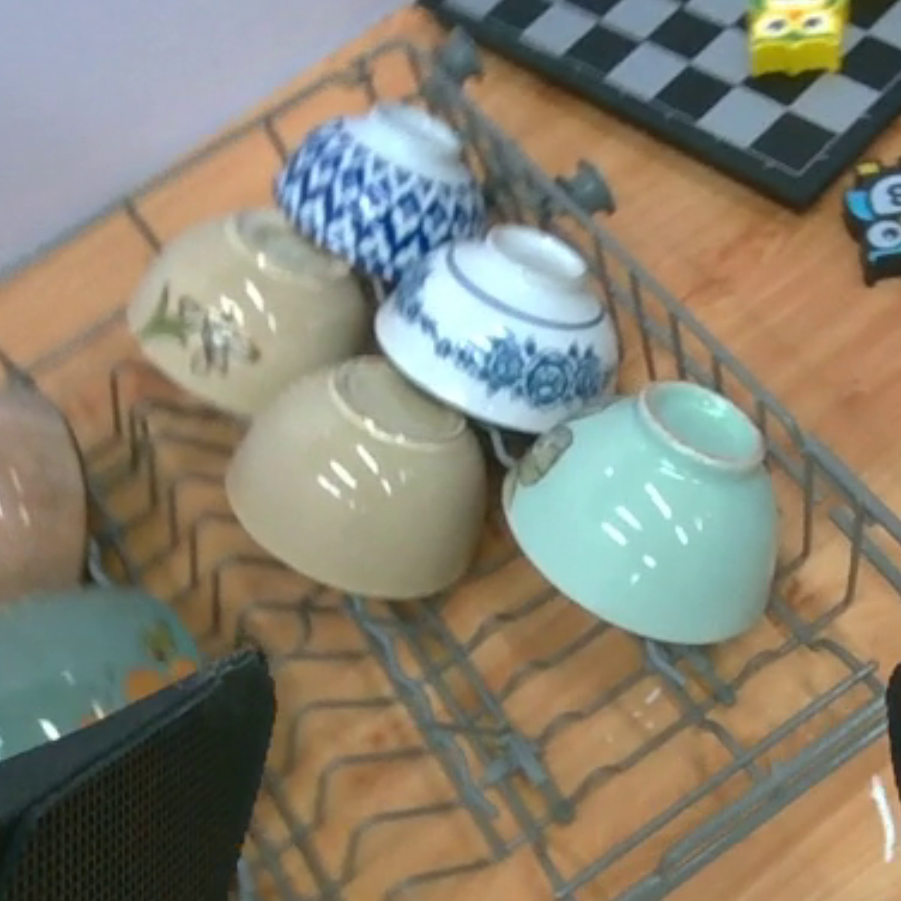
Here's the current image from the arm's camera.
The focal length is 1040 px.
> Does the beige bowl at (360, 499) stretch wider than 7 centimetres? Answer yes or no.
yes
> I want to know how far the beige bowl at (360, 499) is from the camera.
Depth: 41.6 centimetres.
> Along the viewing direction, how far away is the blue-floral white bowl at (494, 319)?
About 43.8 centimetres from the camera.
